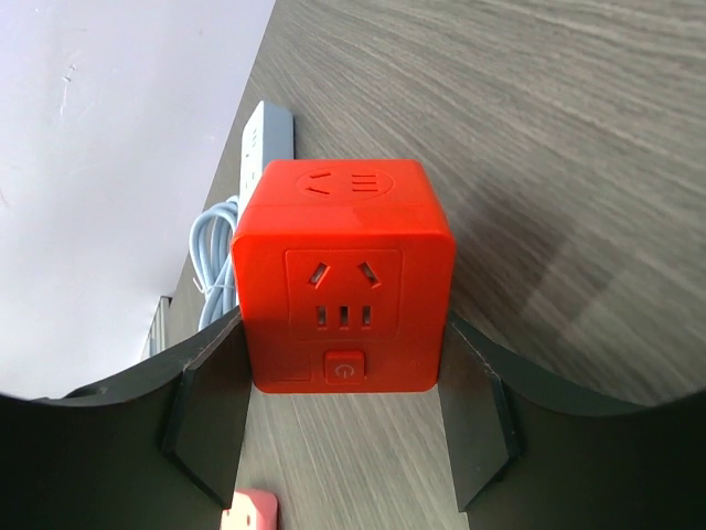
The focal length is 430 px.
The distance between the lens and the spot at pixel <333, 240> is 0.111 meters.
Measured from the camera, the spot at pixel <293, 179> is 0.141 meters away.
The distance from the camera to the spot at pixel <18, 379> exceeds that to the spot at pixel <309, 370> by 0.558 meters.
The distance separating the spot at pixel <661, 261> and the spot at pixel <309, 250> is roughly 0.090 meters.
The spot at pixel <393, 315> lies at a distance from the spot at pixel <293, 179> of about 0.056 meters.
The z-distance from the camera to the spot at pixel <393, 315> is 0.122 meters.
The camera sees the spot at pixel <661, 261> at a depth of 0.108 meters.
